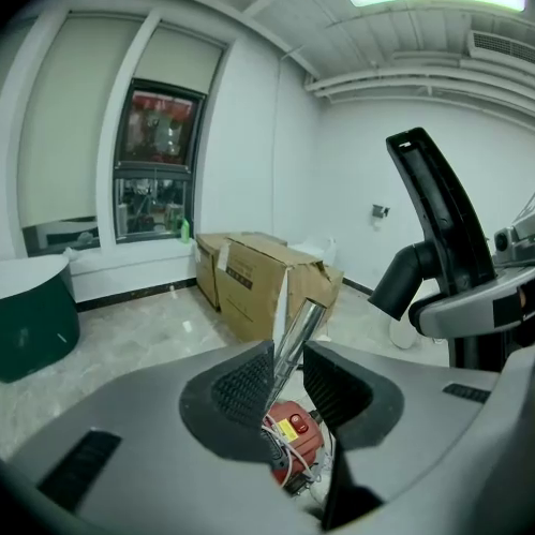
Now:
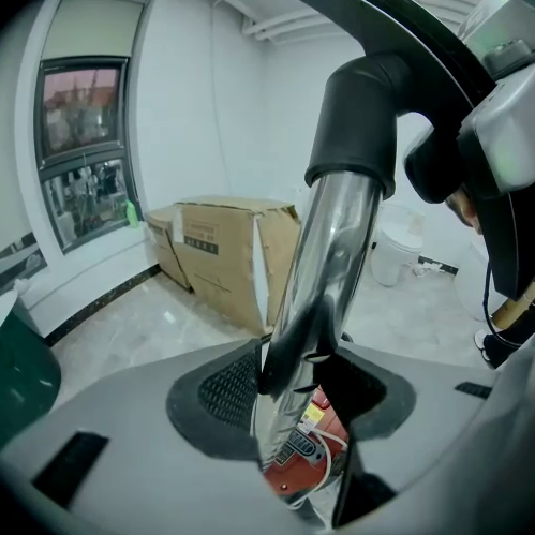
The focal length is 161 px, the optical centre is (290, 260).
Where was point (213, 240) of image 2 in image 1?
[250, 278]
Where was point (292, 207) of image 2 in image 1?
[320, 262]
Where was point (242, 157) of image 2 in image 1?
[289, 202]
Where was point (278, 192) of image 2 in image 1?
[313, 238]
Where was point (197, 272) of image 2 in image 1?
[229, 298]
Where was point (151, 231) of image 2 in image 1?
[199, 250]
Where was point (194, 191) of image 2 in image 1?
[242, 225]
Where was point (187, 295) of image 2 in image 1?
[213, 312]
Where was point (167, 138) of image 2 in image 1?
[229, 176]
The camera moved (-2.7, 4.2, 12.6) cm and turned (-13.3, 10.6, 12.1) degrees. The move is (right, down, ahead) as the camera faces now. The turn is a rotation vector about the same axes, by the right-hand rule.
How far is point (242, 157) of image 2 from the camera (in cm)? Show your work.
Same point in image 1: (289, 202)
Lens distortion: too large to triangulate
Depth ≈ 159.4 cm
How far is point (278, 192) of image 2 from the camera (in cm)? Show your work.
Same point in image 1: (313, 238)
Lens distortion: small
With the camera's turn undone = (313, 238) rotated by (13.3, -10.6, -12.1) degrees = (274, 197)
Disparity in y = 197 - 192 = 5 px, too small to triangulate
Depth ≈ 177.1 cm
